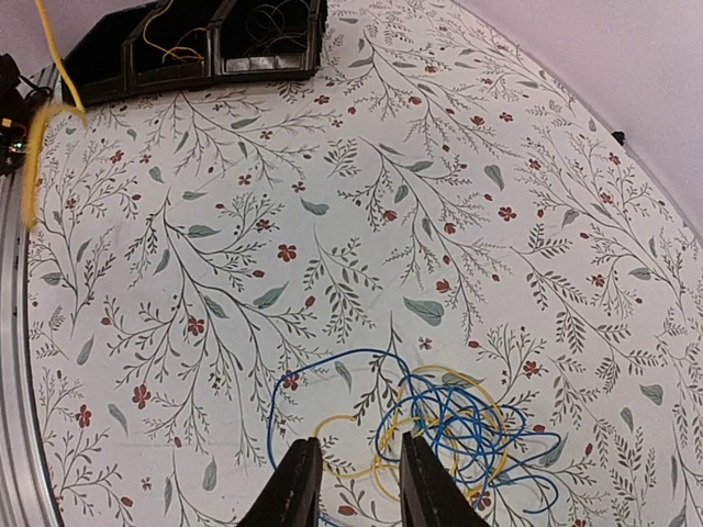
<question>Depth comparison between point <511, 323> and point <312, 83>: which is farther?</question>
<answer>point <312, 83></answer>
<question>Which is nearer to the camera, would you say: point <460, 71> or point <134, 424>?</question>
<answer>point <134, 424></answer>
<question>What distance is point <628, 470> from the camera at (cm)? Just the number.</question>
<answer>21.3</answer>
